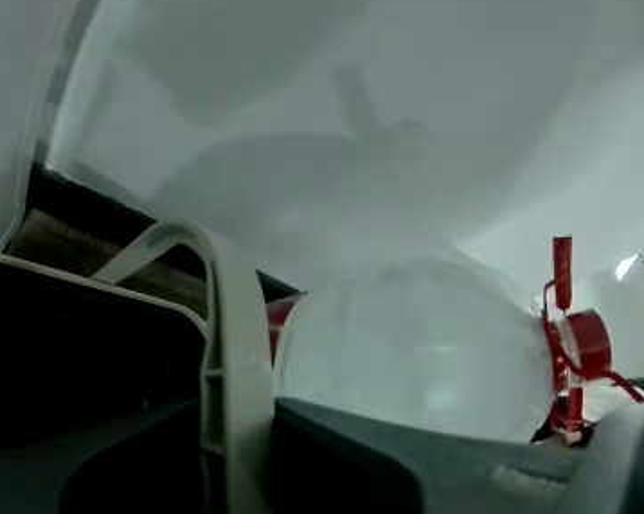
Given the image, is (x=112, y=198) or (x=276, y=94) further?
(x=112, y=198)

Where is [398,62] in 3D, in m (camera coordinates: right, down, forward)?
(0.071, -0.156, 0.203)

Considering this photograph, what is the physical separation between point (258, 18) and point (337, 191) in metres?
0.20

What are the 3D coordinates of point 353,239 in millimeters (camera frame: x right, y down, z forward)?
(46, -25, 412)

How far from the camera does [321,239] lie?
15.96 inches

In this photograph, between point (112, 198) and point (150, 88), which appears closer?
point (150, 88)

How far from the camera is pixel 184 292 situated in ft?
1.44

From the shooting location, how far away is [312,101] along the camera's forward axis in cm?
22.6

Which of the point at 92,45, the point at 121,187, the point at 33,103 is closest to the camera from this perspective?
the point at 33,103

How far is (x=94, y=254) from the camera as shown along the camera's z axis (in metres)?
0.31

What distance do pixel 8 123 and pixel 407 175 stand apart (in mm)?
377

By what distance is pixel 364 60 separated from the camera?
199mm

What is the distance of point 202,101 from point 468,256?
466 mm

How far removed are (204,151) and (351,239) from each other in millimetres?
243

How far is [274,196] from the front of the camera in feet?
1.05

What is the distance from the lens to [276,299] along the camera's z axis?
0.56 meters

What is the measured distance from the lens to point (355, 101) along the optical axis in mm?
230
